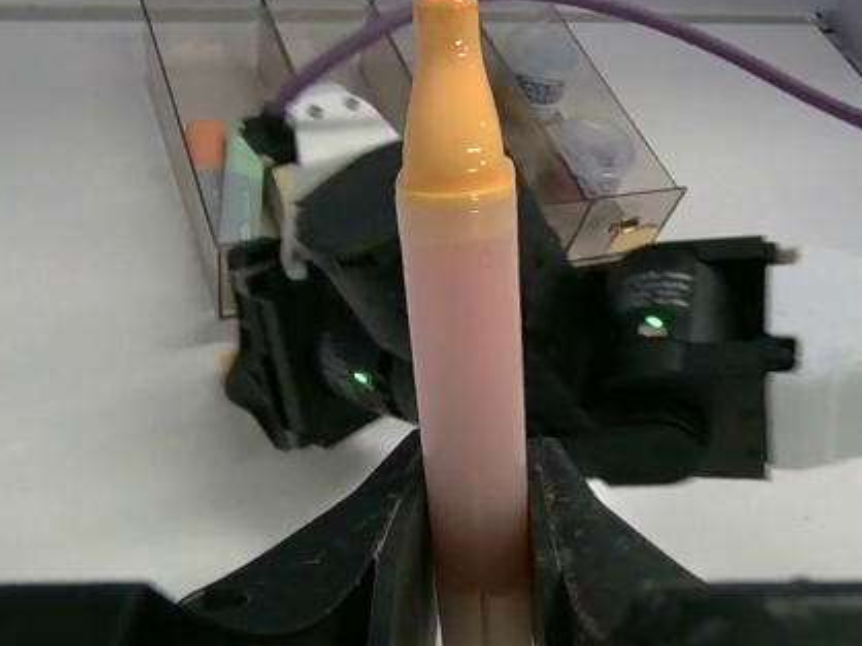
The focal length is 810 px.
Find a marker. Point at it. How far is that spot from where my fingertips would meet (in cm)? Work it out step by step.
Where the fingertips would meet: pixel (485, 451), depth ≈ 14.9 cm
Marker: pixel (465, 310), depth ≈ 9.4 cm
Ahead = object depth - fingertip depth = 9.4 - 14.9 = -5.5 cm
Right of the fingertips ≈ 0.0 cm
Down from the fingertips ≈ -2.2 cm
Total distance = √(ahead² + right² + down²) = √((-5.5)² + 0.0² + (-2.2)²) = 5.9 cm
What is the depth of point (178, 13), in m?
0.538
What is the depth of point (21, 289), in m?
0.435
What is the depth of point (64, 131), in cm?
50.5
